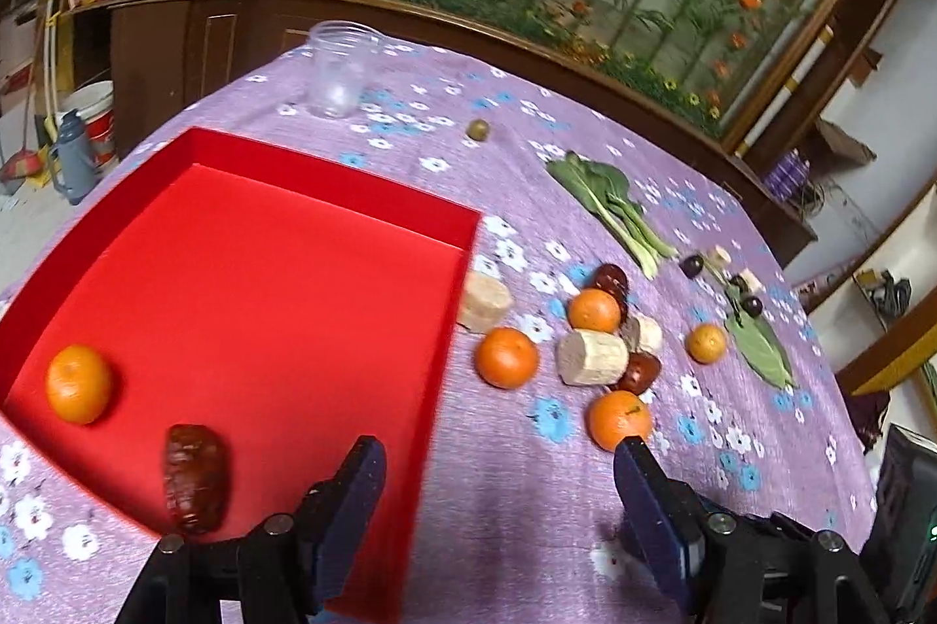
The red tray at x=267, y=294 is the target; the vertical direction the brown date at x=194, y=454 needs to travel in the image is up.
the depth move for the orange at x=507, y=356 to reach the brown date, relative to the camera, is closer
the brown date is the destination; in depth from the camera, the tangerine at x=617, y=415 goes closer
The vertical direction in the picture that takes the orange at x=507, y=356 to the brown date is down.
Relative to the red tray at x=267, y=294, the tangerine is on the right in the image.
